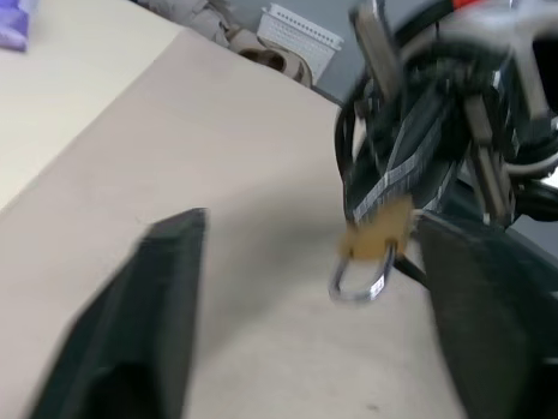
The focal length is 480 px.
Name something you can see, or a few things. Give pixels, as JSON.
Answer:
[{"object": "silver shackle", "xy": [359, 280]}]

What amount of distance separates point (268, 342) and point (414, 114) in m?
0.18

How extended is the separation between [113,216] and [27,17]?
0.784 ft

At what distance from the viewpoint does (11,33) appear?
424mm

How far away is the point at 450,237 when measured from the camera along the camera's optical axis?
0.293 ft

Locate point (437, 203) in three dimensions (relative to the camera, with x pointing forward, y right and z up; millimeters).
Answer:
(178, 59, 2)

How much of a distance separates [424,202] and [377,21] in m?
0.08

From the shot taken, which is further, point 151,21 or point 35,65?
point 151,21

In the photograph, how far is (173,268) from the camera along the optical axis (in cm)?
7.3

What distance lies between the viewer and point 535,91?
7.69 inches

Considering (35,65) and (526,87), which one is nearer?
(526,87)

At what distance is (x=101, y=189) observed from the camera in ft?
1.13

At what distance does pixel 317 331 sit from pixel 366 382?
4.5 cm

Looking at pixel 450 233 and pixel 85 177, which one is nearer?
pixel 450 233

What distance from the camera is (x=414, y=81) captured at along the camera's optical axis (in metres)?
0.20

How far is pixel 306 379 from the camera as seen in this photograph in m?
0.29

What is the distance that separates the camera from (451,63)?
19.6 cm

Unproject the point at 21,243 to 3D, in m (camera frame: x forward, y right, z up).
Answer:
(0.278, -0.154, -0.020)
